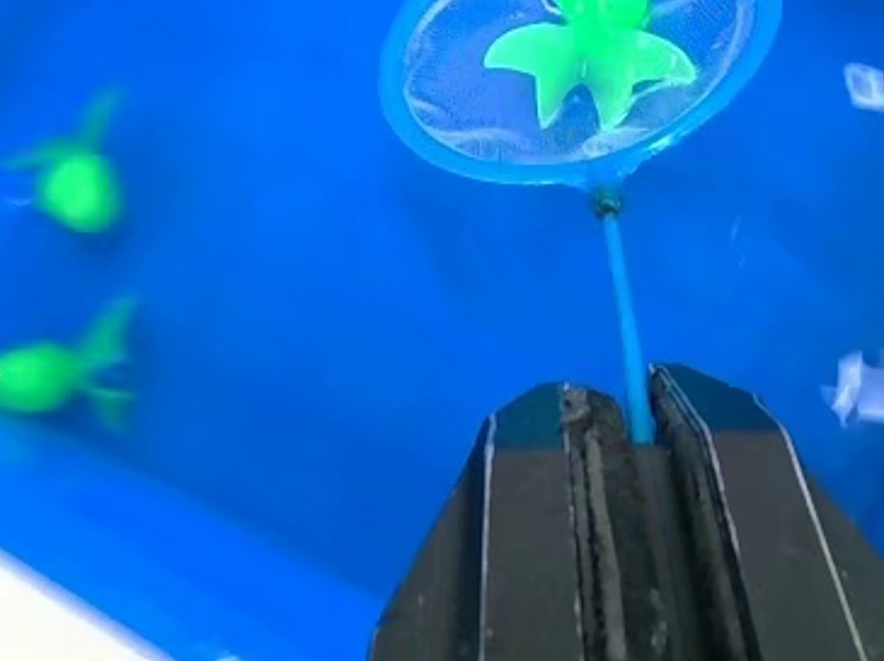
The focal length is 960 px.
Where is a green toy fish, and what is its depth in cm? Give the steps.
Pixel: (604, 52)
Opposite edges: (537, 110), (648, 5)
Size in pixels = √((648 - 537)² + (110 - 5)²) = 153 px
Actual size ≈ 2.8 cm
Depth = focal length × actual size / size in pixels = 960 × 2.8 / 153 = 17.6 cm
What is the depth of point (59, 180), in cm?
22.7
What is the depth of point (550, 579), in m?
0.062
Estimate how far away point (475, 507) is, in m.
0.069
